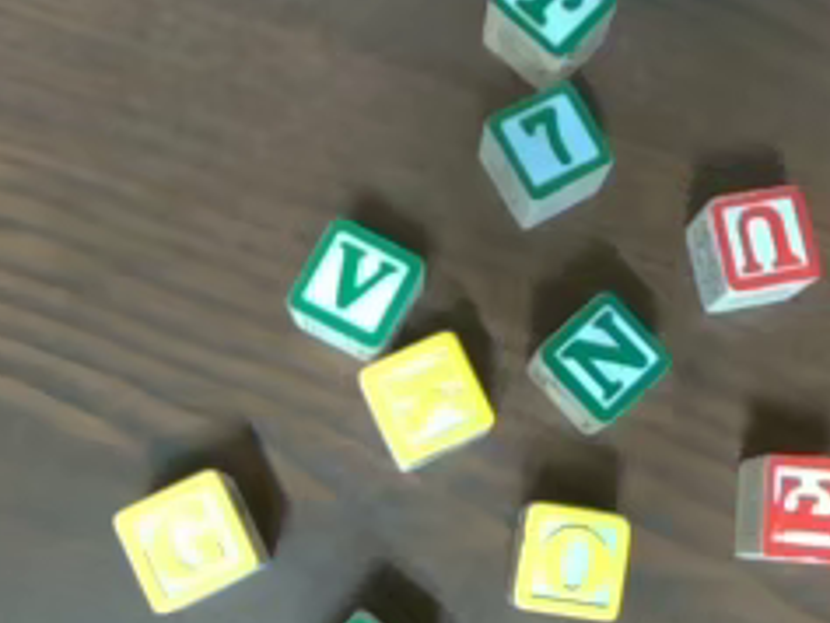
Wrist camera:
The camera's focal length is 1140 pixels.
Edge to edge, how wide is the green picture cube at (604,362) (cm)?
Around 3.5 centimeters across.
